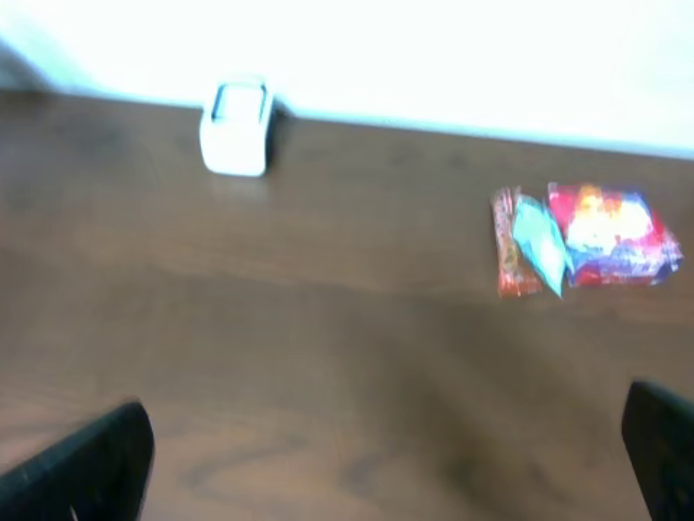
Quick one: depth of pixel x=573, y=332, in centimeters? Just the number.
52.3
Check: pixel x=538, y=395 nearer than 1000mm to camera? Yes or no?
Yes
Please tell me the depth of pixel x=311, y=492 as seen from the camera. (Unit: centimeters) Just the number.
41.0
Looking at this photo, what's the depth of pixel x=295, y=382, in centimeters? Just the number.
47.8
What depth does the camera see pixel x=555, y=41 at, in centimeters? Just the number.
64.3
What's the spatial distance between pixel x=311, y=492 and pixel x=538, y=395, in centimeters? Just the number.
24.4
